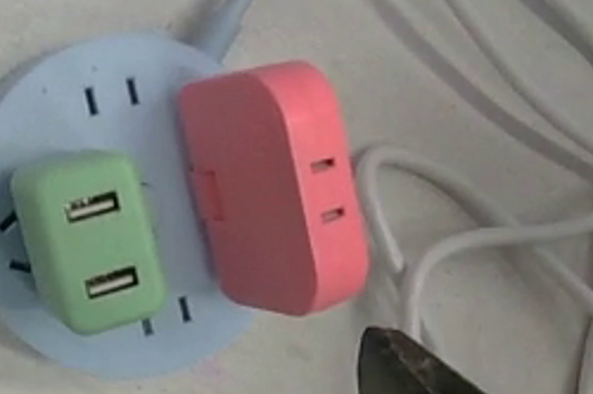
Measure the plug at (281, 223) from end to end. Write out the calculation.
Real span: about 6.3 cm
Edges: (250, 69), (300, 314)
Span in the image = sqrt((300 - 250)^2 + (314 - 69)^2) = 250 px
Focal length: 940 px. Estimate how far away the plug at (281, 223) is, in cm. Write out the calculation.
Distance from the camera = focal length * real span / span in the image = 940 * 6.3 / 250 = 23.7 cm
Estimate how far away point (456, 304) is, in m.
0.356
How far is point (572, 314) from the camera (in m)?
0.380
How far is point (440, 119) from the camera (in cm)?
34.6
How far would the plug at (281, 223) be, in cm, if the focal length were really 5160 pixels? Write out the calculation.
Distance from the camera = focal length * real span / span in the image = 5160 * 6.3 / 250 = 130.0 cm
